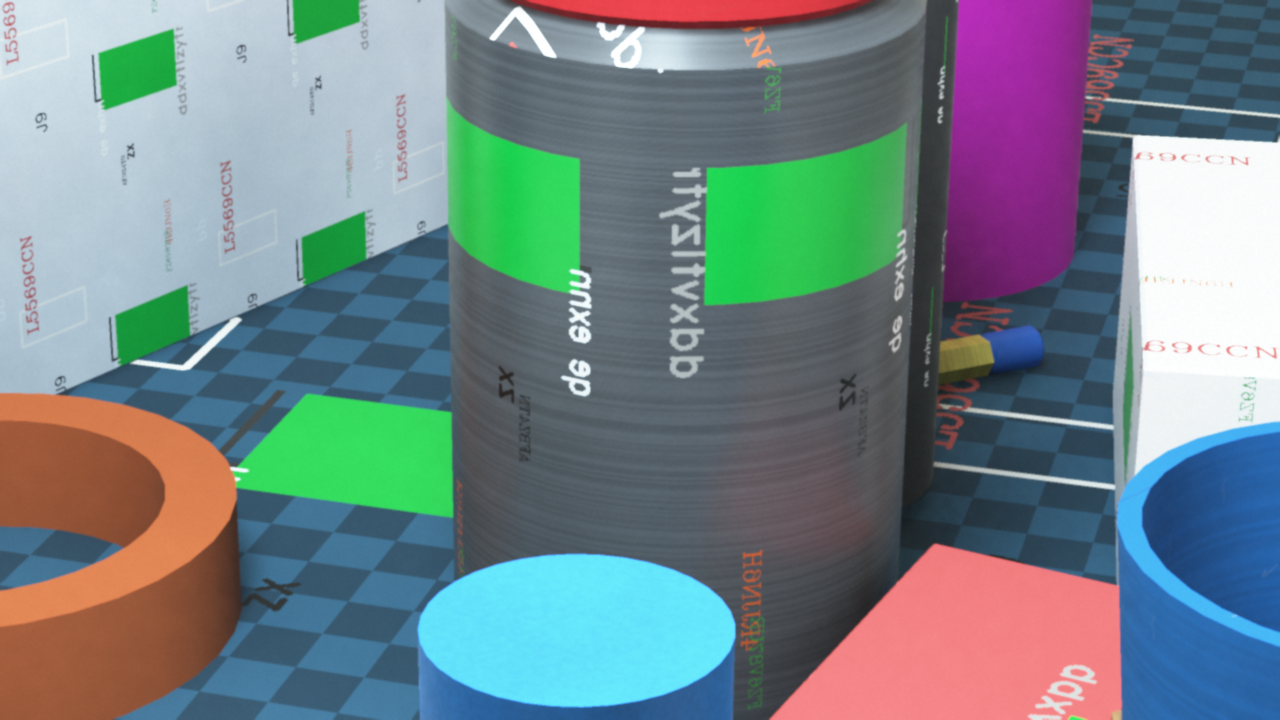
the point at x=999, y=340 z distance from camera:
0.69 m.
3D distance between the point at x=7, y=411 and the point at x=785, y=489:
0.18 m.
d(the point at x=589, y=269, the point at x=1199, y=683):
0.17 m.
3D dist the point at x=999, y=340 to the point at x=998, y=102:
0.06 m.
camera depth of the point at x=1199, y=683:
0.35 m.
